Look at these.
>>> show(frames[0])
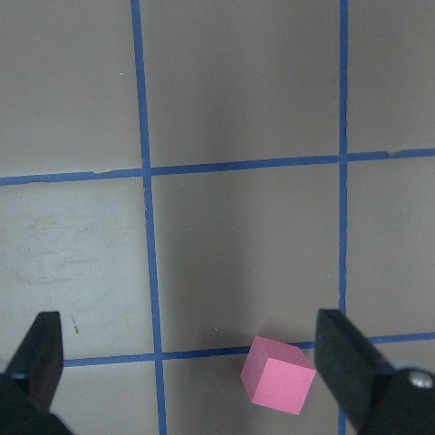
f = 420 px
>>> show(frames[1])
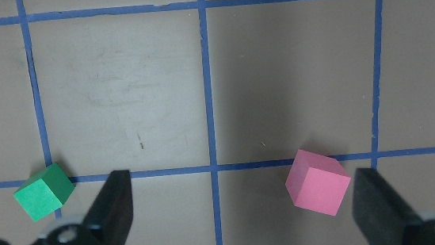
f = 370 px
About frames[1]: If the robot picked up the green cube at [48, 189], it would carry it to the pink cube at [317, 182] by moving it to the right in the frame.
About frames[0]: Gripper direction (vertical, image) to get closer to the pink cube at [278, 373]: down.
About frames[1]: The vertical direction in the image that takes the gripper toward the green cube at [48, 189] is down.
